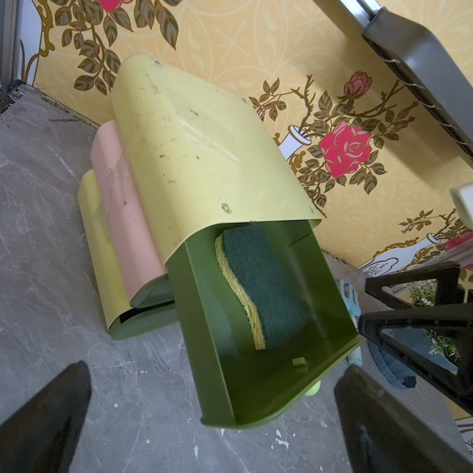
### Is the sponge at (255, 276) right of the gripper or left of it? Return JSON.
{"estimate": "right"}

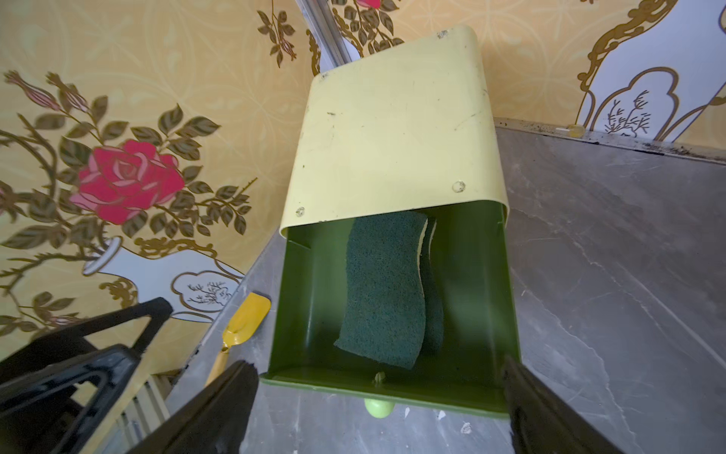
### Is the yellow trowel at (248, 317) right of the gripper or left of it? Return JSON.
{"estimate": "left"}

